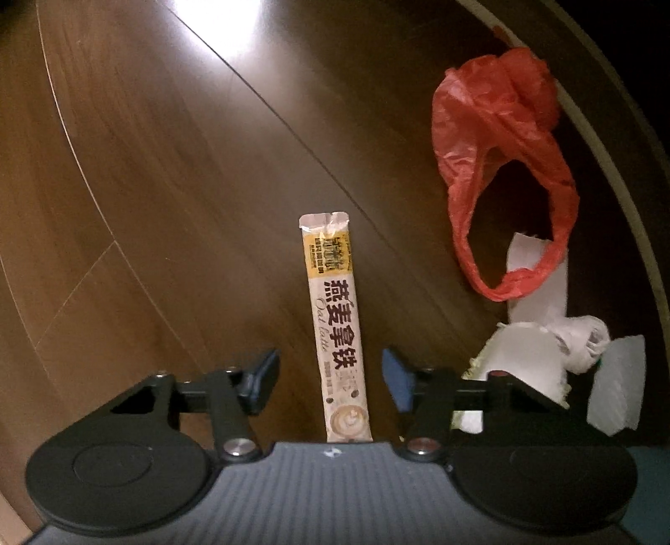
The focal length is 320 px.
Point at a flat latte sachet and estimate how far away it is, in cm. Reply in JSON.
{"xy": [337, 327], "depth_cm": 17.6}
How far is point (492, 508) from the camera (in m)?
0.04
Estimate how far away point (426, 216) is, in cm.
18.7
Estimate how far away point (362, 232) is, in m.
0.19
